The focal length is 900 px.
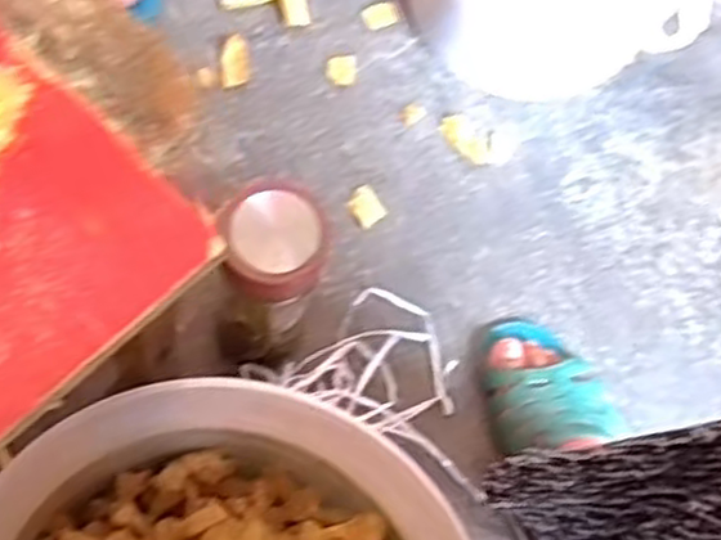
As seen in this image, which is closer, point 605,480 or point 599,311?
point 605,480

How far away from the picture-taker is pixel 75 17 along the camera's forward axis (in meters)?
0.286

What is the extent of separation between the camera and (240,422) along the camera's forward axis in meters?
0.469

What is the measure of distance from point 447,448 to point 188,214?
1.550ft

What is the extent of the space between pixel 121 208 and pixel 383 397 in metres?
0.460

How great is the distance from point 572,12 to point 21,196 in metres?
0.651

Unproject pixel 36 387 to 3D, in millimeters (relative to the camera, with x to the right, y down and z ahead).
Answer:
(-87, 31, 230)

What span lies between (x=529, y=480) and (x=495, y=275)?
22.9 cm

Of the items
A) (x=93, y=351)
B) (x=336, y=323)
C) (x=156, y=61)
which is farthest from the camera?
(x=336, y=323)

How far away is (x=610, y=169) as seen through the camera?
2.676 ft

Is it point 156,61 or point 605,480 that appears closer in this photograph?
point 156,61

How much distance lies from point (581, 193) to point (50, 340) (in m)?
0.629

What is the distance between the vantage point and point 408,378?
70.4cm

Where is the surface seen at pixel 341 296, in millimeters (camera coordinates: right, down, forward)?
(-17, 22, 731)

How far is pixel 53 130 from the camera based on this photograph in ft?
0.845

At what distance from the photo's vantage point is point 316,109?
792mm

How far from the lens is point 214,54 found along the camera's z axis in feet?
2.581

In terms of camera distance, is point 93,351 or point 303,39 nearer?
point 93,351

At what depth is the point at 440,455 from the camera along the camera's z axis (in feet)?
2.248

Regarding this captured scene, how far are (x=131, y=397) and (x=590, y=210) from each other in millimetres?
472

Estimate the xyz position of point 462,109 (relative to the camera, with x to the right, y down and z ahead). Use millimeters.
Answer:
(82, -133, 814)

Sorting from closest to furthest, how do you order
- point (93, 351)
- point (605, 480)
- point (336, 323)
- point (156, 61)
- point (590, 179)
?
point (93, 351), point (156, 61), point (605, 480), point (336, 323), point (590, 179)

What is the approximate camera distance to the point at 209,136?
761mm
